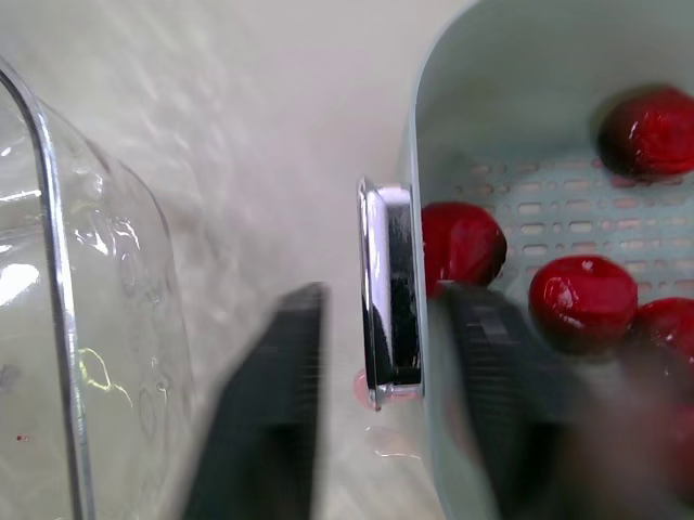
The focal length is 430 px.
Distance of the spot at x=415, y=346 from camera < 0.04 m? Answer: No
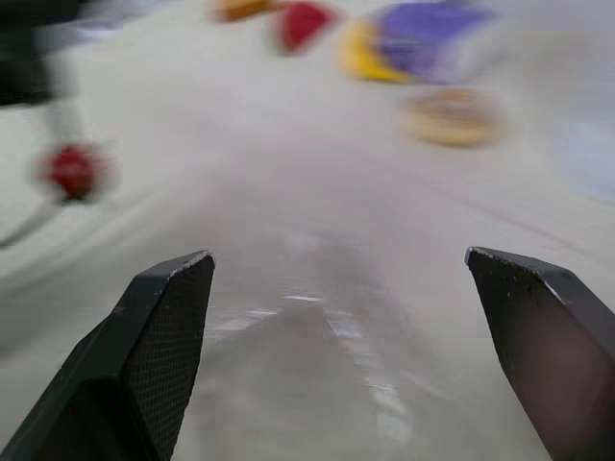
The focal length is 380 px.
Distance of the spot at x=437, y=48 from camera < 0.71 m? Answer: Yes
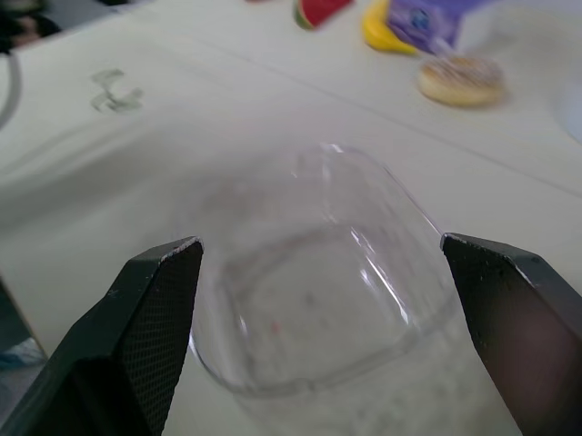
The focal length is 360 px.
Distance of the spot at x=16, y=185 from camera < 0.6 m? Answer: Yes
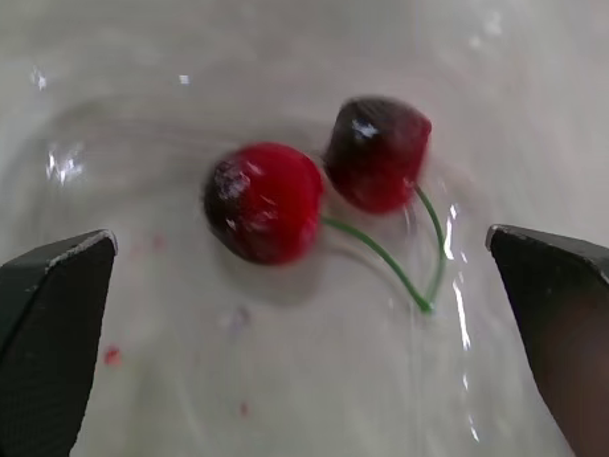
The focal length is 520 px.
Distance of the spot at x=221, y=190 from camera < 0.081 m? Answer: No
